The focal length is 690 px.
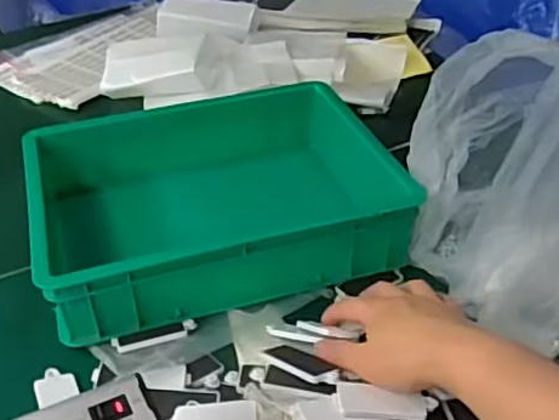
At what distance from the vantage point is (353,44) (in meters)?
0.947

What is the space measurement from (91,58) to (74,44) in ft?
0.293

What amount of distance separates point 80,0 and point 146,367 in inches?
51.86

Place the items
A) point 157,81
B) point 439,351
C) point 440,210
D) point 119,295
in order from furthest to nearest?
point 157,81 > point 440,210 > point 119,295 > point 439,351

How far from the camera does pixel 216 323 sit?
593 mm

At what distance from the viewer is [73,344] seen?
0.573 meters

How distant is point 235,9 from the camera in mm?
1004

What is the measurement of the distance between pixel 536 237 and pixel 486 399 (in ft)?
0.552

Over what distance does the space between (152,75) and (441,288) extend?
475mm

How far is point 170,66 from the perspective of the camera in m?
0.872

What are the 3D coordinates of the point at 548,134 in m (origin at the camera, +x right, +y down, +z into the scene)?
(0.192, -0.054, 0.504)

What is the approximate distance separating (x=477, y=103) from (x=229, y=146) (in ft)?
0.937

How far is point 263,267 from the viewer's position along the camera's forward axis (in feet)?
1.990

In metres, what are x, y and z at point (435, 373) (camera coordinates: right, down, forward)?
(0.100, 0.105, 0.443)

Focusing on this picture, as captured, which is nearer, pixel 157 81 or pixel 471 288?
pixel 471 288

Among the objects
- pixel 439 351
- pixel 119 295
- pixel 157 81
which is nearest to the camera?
pixel 439 351

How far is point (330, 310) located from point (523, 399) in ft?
0.645

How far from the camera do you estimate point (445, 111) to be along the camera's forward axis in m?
0.632

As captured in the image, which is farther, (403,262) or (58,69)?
(58,69)

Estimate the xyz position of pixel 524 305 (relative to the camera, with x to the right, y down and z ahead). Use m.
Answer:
(0.204, 0.080, 0.581)

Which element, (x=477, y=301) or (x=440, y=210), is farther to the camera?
(x=440, y=210)

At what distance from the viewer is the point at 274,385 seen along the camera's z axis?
49.9cm

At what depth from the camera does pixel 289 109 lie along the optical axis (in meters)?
0.785
